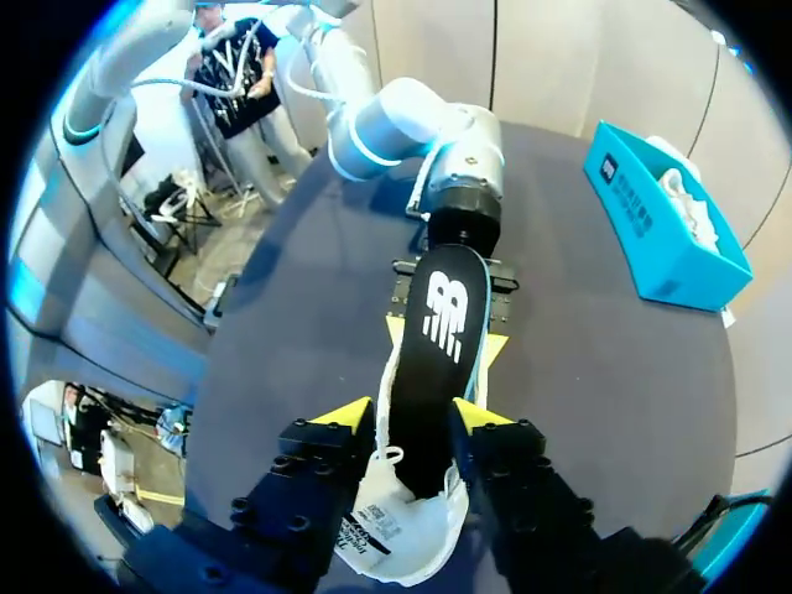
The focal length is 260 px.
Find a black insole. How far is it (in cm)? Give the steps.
Location: (447, 314)
Opposite edges: (398, 364), (474, 377)
Size in the image = √((474 − 398)² + (377 − 364)²) = 77 px
True size ≈ 5.6 cm
Distance = focal length × true size / size in the image = 260 × 5.6 / 77 = 18.9 cm
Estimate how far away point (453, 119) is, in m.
0.276
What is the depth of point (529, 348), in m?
0.278
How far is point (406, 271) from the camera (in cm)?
26.8
